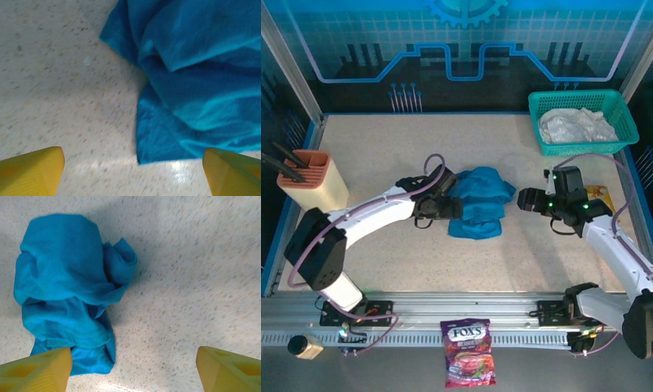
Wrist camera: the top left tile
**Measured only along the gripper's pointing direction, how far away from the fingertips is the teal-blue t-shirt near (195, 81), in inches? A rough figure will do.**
About 2 in, forward only.

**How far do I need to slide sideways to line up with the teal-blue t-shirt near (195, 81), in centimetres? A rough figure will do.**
That's 5 cm to the right.

